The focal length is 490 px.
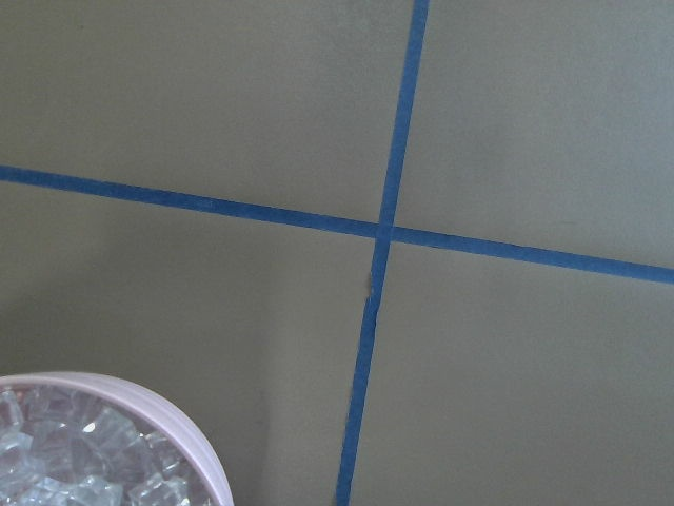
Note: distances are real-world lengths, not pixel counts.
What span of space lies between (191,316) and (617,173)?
0.303 m

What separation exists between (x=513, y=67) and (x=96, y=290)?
1.034 feet

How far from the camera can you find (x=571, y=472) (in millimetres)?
332

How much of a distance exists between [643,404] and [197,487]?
29.6 centimetres

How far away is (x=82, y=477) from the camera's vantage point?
26.8 centimetres

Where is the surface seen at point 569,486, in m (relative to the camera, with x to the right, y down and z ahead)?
(0.158, 0.161, 0.333)

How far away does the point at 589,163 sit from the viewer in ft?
1.075

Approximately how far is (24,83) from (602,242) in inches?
15.77

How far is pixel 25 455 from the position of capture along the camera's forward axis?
26.8 cm

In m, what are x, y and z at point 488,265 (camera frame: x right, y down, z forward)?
(0.101, 0.009, 0.328)

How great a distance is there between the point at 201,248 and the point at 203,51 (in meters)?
0.130

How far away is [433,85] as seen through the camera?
12.78 inches

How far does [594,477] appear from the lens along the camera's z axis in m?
0.333

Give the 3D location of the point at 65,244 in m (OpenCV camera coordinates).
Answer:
(-0.181, -0.005, 0.323)

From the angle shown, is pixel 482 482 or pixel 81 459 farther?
pixel 482 482

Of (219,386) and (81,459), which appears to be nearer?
(81,459)

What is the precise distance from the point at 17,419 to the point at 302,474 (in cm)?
17.5

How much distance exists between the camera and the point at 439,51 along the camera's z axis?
32.4 cm

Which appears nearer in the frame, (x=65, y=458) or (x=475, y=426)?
(x=65, y=458)

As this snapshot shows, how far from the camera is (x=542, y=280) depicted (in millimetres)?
329

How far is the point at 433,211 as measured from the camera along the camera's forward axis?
1.072ft
